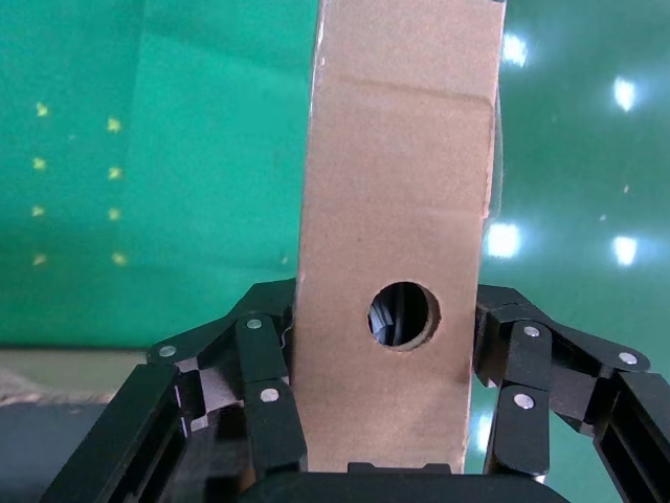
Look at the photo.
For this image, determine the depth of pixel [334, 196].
121 millimetres or so.
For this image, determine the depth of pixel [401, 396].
124 millimetres or so.
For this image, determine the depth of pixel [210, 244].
552 millimetres or so.
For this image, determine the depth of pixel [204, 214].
552 millimetres or so.
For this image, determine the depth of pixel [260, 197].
577 millimetres or so.
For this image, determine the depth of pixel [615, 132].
794 millimetres or so.
